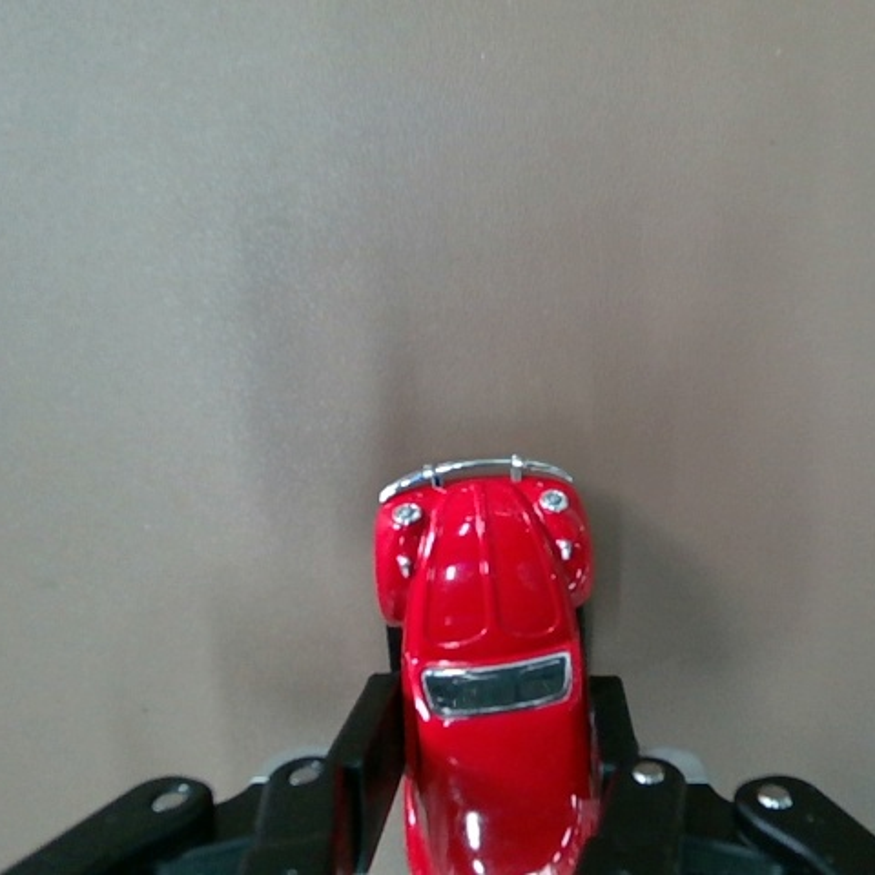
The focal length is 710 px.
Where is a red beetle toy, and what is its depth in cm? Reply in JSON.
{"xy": [482, 542], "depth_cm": 13.4}
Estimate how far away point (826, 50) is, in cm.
15.9
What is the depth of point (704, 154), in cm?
15.9
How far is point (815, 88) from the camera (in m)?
0.160
